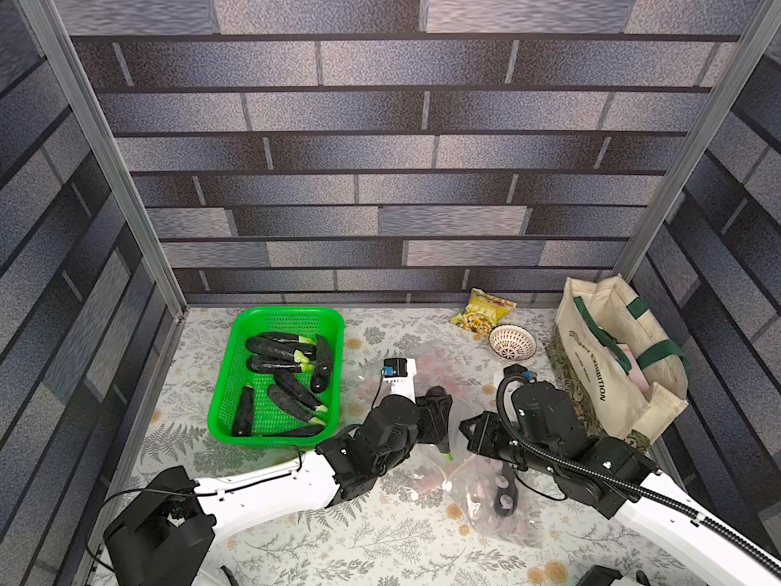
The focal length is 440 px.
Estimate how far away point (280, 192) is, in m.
1.014
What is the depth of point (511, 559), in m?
0.823
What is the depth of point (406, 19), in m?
0.771
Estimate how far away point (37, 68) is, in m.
0.747
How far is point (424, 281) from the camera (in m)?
1.218
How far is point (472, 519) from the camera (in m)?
0.783
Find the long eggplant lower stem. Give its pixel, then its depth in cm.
(257, 363), 105.8 cm
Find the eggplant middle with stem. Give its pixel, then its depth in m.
(506, 495), 0.842 m
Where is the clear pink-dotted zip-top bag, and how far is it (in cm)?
(494, 496), 84.9 cm
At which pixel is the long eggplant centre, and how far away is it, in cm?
(289, 379), 103.7 cm
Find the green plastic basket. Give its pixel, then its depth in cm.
(281, 384), 103.3 cm
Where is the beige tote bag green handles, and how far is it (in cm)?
(634, 377), 90.2 cm
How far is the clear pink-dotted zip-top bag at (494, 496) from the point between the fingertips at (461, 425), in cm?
19.7
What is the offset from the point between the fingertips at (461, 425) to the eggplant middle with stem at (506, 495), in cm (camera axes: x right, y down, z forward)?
10.3, 14.9, 8.7
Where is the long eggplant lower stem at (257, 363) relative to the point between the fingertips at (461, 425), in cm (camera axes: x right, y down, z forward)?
-42.3, -9.5, 30.2
